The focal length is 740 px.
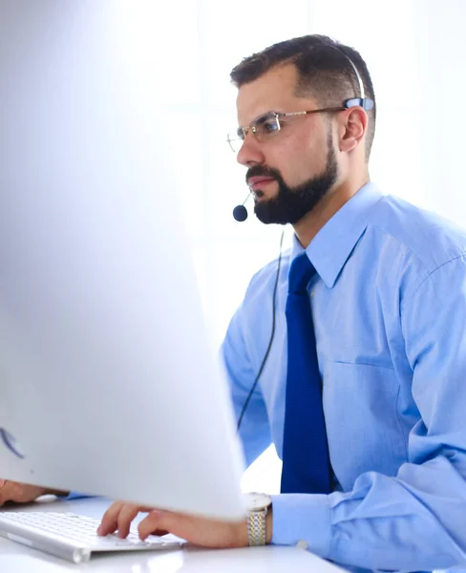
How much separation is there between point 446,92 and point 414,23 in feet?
0.88

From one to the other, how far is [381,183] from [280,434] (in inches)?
53.0

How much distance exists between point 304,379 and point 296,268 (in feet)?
0.73

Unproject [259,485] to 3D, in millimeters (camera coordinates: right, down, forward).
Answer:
(90, 681, 2520)

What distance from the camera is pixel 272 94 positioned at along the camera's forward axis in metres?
1.50

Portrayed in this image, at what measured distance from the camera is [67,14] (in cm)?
47

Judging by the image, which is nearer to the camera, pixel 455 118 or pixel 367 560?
pixel 367 560

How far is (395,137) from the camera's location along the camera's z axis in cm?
261

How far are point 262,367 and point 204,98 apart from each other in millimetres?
1413

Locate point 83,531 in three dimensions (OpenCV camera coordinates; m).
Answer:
(-0.19, 0.31, 0.94)

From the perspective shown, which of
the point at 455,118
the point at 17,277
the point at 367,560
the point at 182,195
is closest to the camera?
the point at 182,195

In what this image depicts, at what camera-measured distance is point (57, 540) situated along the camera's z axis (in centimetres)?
84

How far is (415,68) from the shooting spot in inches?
103

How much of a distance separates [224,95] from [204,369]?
2245 millimetres

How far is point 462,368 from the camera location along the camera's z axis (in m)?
1.06

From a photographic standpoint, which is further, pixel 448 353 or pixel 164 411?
pixel 448 353

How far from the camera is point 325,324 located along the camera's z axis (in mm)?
1331

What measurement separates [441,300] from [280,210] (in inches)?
18.6

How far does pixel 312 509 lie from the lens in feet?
3.15

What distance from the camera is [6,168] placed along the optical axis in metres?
0.51

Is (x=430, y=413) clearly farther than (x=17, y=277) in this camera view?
Yes

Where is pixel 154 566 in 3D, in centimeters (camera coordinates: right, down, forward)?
(-9, 30, 80)

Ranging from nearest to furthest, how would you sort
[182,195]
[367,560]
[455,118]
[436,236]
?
[182,195] → [367,560] → [436,236] → [455,118]
